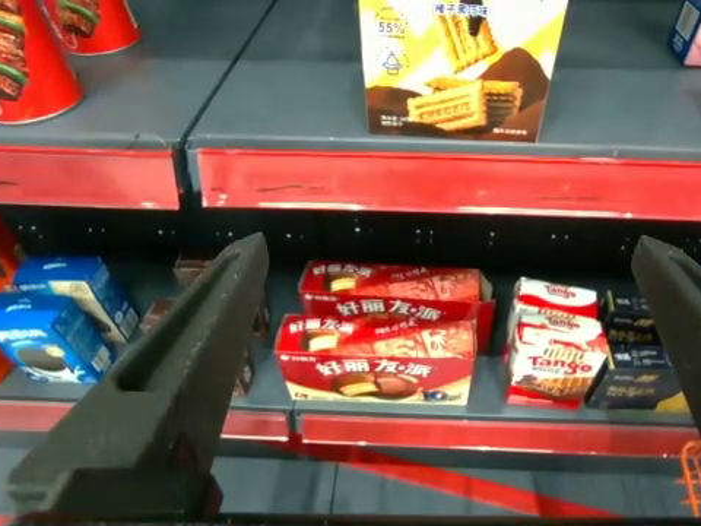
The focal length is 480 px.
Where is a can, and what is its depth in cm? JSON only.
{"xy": [15, 73], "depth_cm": 31.7}
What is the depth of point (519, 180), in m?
0.33
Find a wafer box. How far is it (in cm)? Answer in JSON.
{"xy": [459, 53], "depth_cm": 29.2}
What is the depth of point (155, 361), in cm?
8.2
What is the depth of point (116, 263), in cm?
80.6
